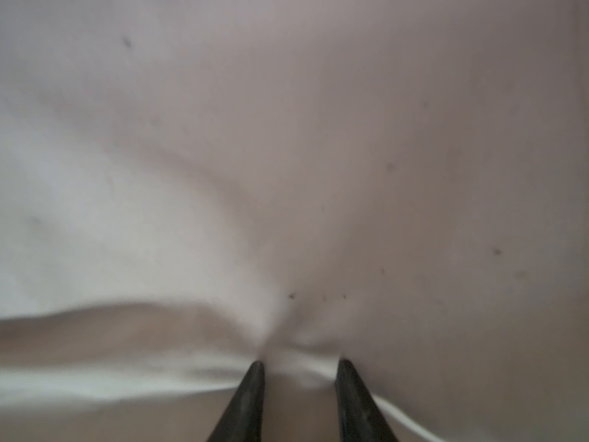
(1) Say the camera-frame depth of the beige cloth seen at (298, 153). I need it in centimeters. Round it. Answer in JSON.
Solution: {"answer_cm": 7}
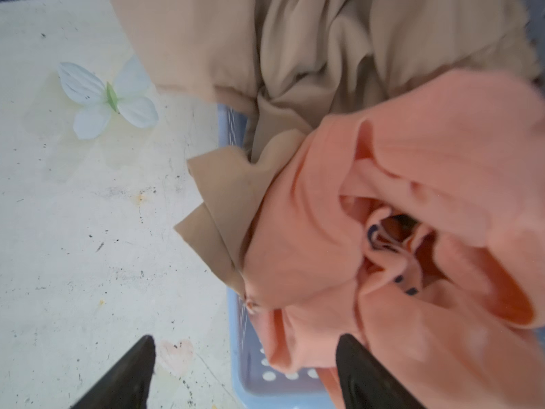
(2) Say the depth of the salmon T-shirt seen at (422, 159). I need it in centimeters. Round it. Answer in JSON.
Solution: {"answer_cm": 13}
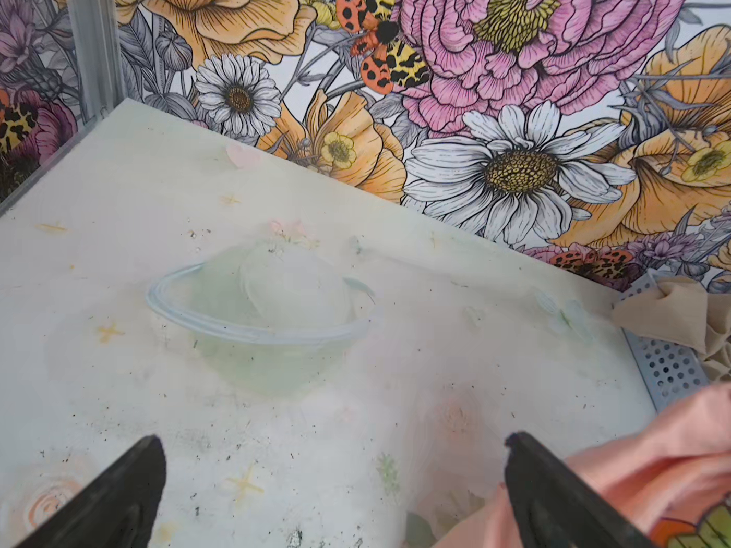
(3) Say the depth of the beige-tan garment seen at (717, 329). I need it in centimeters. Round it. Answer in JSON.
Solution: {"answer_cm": 58}
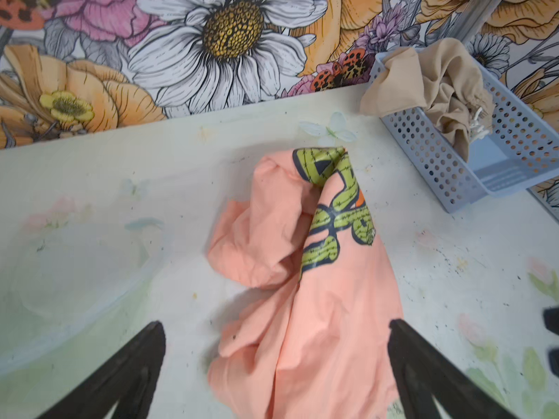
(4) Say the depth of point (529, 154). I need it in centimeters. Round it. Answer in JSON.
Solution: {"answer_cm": 48}
